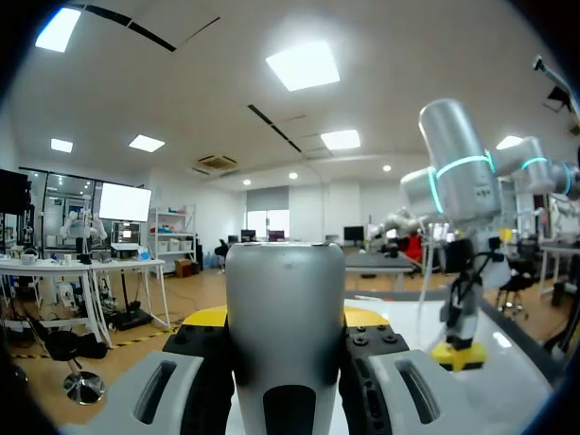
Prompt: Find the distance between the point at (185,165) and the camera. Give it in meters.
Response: Roughly 4.13m from the viewpoint.

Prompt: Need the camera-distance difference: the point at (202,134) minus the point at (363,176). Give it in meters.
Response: Estimated -1.88m.

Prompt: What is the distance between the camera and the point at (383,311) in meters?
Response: It's about 0.54m away.

